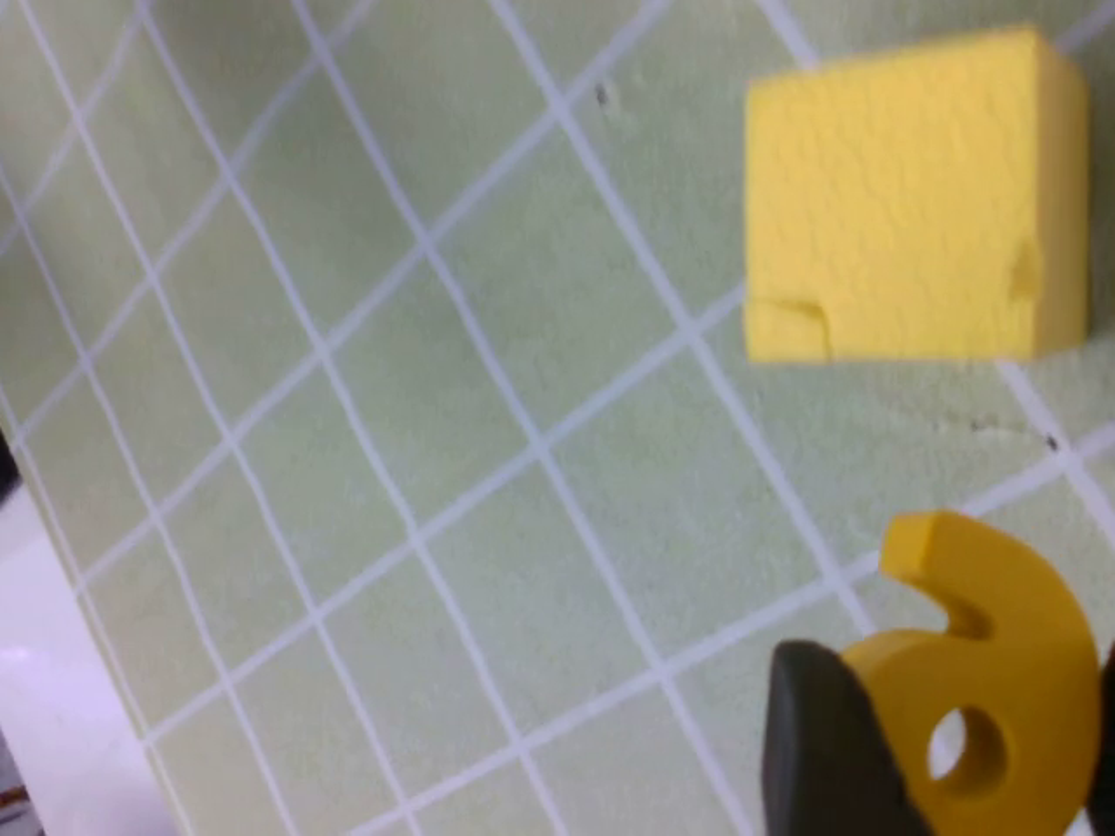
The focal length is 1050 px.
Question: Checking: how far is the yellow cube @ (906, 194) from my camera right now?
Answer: roughly 12.4 cm

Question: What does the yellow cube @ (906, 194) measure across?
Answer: roughly 4.6 cm

